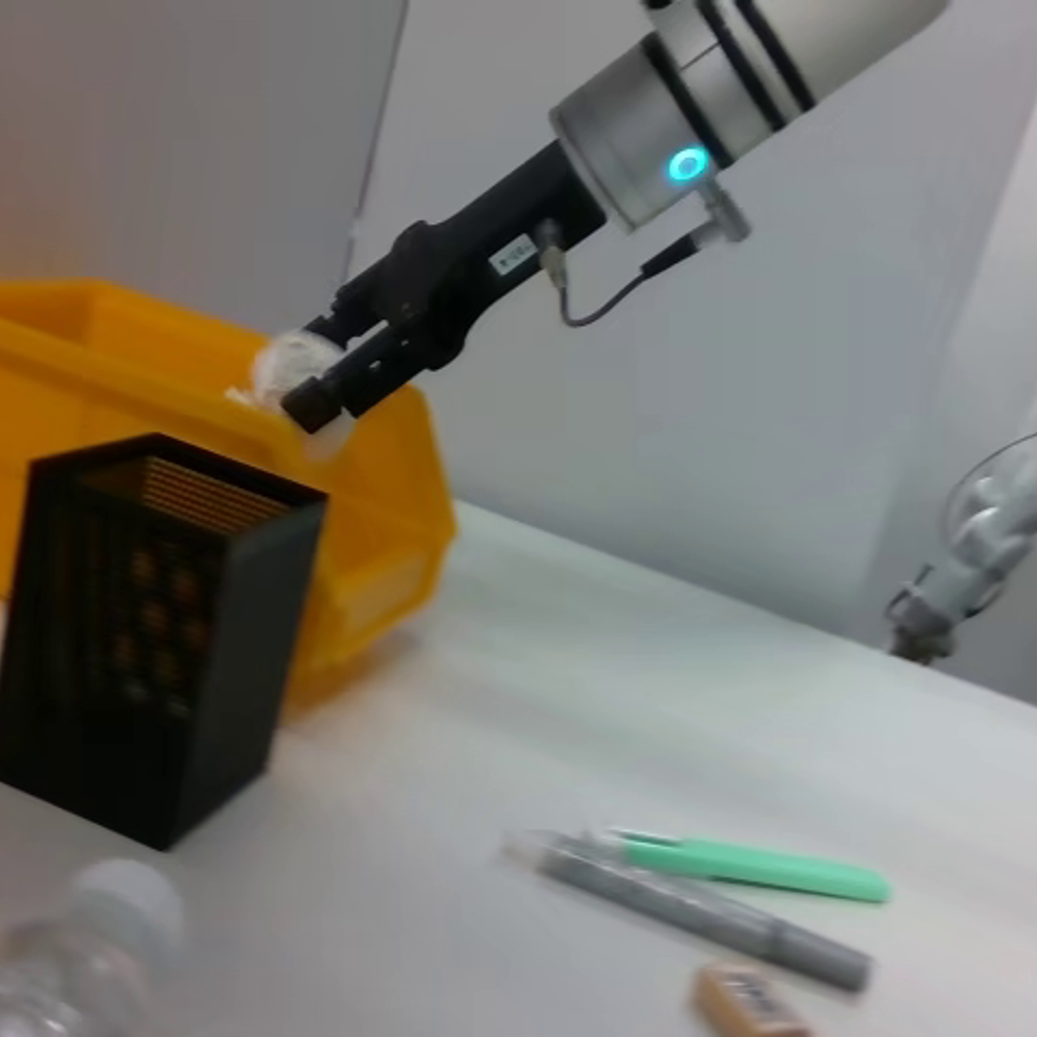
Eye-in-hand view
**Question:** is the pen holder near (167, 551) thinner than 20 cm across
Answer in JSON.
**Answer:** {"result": true}

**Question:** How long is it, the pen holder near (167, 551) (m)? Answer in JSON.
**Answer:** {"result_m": 0.133}

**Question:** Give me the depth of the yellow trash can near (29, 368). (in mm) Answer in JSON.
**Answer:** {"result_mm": 528}

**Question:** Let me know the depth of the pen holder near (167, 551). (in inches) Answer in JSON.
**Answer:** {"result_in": 15.6}

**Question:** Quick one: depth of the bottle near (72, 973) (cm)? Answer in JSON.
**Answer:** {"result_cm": 27.6}

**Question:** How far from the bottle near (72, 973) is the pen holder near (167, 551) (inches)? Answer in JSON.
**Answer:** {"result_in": 5.8}

